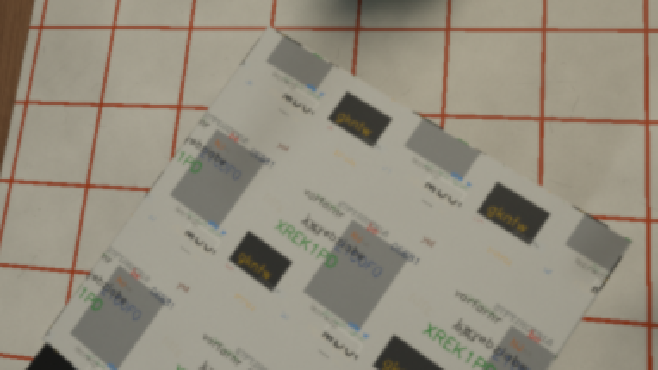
[request] What depth does the camera see the box at pixel x=333, y=298 at?
Options: 267 mm | 161 mm | 59 mm | 97 mm
[reply] 161 mm
[request] Estimate the distance between the camera and the surface at x=558, y=271.
Options: 76 mm | 315 mm | 155 mm
[reply] 155 mm
[request] Which of the two, the surface at x=238, y=49 or the surface at x=216, y=193, is further from the camera?
Options: the surface at x=238, y=49 | the surface at x=216, y=193
[reply] the surface at x=238, y=49
[request] How far back from the lens is the surface at x=271, y=141?
Options: 109 mm | 279 mm | 446 mm | 175 mm
[reply] 175 mm
[request] I need the actual distance from the box at pixel x=333, y=298 to the surface at x=271, y=141, not the on-screen one.
Options: 118 mm | 35 mm | 52 mm | 79 mm
[reply] 52 mm
[request] What's the distance from my viewpoint to the surface at x=35, y=155?
Options: 532 mm | 288 mm
[reply] 288 mm
[request] How far is the surface at x=235, y=114 from where the picture was taken?
Options: 96 mm | 179 mm
[reply] 179 mm
